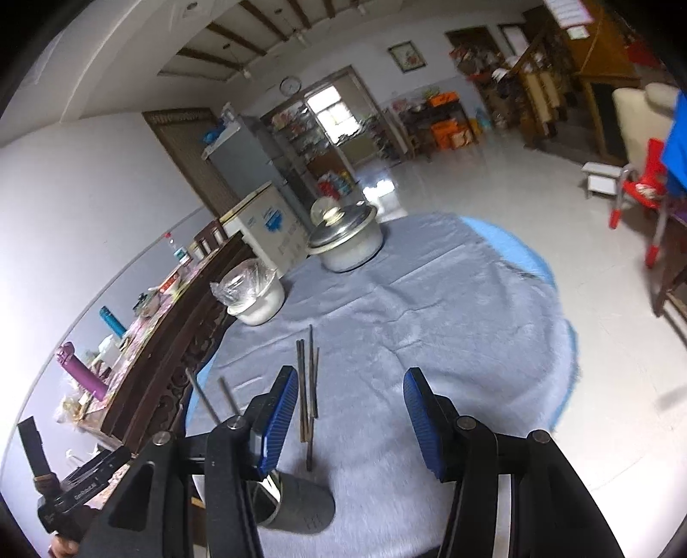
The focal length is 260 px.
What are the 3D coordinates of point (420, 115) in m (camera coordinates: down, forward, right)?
(-2.810, 3.119, 1.091)

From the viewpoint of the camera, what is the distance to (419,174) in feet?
9.980

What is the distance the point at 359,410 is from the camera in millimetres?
351

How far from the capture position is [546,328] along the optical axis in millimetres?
274

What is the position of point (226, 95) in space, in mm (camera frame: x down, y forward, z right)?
(-3345, 2923, -1954)

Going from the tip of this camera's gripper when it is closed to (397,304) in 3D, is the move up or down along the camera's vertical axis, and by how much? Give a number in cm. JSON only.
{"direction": "up", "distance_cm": 3.4}

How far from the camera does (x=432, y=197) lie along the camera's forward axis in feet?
7.564

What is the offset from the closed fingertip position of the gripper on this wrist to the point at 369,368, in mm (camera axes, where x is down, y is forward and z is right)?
(64, 270, 33)

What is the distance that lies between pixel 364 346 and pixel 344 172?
4497 mm

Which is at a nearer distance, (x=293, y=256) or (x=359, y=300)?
(x=359, y=300)

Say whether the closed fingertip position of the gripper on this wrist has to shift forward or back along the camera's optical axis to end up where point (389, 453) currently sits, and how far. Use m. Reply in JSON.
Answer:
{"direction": "forward", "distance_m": 0.149}

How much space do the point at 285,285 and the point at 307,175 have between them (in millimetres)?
3409

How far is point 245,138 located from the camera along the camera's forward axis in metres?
2.404

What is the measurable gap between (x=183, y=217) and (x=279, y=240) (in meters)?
0.981

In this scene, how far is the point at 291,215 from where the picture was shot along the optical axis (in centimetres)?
265.8

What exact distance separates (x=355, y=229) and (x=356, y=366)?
1.080ft

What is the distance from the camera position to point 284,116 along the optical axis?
12.062ft

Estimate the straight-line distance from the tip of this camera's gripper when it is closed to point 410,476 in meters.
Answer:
0.206

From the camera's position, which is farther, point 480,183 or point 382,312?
point 480,183

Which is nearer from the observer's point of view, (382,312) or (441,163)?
(382,312)

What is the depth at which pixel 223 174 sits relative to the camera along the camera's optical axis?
8.742 ft

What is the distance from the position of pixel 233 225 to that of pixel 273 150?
1721 mm

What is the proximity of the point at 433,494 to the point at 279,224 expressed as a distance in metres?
2.435

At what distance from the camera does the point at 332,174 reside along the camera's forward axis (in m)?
4.054

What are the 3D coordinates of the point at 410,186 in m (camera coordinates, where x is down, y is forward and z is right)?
(-1.364, 2.831, 0.739)

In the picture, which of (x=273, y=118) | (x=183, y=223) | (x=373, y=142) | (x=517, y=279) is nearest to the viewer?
(x=517, y=279)

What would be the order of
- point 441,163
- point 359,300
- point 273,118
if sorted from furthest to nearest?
point 273,118 > point 441,163 > point 359,300
